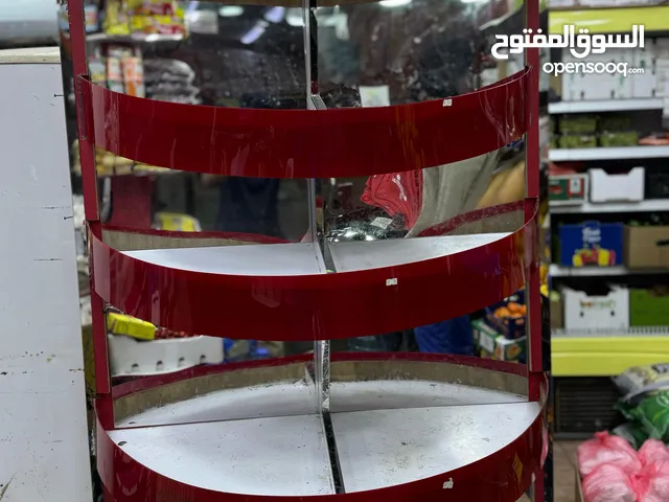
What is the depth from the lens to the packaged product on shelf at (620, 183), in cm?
378.1
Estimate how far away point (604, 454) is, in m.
2.938
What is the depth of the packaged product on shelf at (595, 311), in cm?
389.1
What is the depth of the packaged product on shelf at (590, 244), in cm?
387.1
